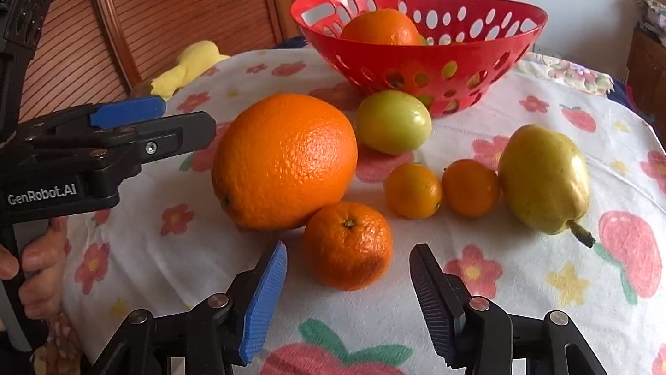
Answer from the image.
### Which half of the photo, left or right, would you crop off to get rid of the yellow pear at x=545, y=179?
right

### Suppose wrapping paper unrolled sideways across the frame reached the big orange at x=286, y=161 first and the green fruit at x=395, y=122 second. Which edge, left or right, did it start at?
left

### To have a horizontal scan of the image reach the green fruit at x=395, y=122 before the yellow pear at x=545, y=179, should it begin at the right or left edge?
left

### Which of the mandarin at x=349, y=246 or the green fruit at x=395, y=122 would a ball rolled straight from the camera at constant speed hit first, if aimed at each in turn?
the mandarin

